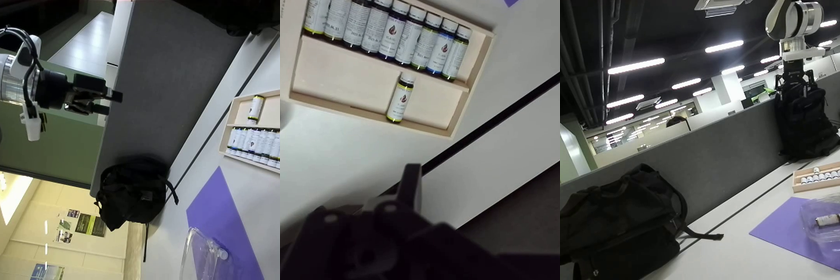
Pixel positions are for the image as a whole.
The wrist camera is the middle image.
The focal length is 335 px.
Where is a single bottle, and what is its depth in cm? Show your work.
Location: (399, 100)
Edges: (391, 122), (409, 73)
Size in pixels = √((409 - 391)² + (122 - 73)²) = 52 px
True size ≈ 8.2 cm
Depth = focal length × true size / size in pixels = 335 × 8.2 / 52 = 52.8 cm
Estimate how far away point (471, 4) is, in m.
0.478
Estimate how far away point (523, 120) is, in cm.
59.5
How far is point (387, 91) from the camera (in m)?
0.506
